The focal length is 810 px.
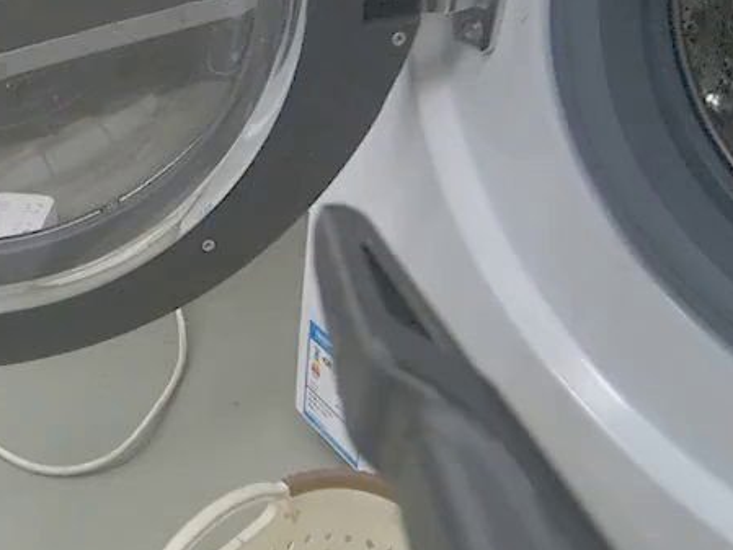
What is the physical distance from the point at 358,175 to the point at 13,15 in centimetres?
29.0

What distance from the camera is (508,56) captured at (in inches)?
17.86

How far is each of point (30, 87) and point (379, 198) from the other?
0.271 metres

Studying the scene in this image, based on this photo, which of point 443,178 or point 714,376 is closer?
point 714,376

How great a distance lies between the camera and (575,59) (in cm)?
42.0

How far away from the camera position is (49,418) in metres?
0.729

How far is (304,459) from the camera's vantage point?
0.739 metres

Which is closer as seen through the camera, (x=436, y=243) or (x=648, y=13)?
(x=648, y=13)

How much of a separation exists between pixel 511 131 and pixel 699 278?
0.383ft

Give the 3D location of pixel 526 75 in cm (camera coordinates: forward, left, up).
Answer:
(45.2, -8.2, 10.6)

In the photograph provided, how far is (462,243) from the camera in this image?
50.5cm

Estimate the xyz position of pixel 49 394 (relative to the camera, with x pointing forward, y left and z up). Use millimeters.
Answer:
(751, 304, -121)

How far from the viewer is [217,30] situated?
32.8 centimetres

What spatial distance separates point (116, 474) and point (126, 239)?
409 millimetres

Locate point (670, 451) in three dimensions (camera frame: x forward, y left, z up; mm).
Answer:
(471, -147, -87)

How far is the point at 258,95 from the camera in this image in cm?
33.6

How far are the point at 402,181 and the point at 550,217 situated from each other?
92 millimetres

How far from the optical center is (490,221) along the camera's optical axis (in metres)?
0.505

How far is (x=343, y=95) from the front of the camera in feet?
1.404

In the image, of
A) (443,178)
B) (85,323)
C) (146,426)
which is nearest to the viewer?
(85,323)

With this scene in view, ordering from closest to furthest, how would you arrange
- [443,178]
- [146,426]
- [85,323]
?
[85,323] < [443,178] < [146,426]

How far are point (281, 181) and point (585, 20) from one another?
0.543ft
